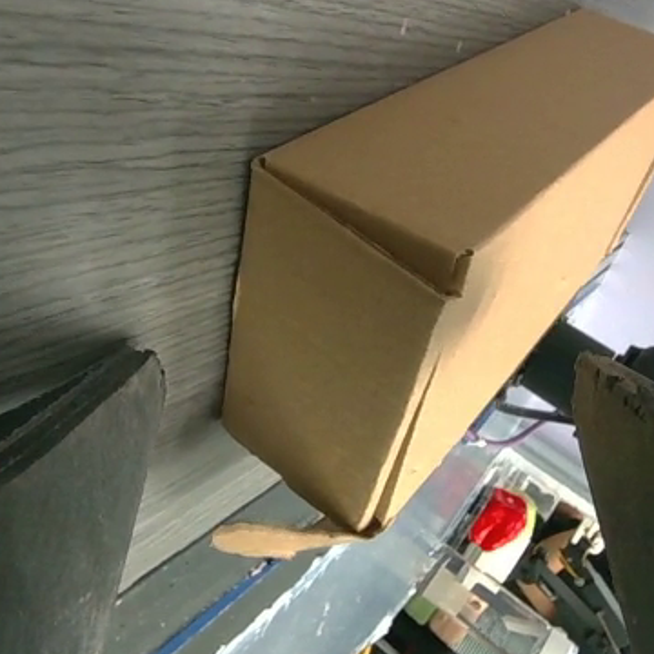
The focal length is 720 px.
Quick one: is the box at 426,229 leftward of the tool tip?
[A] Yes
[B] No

[B] No

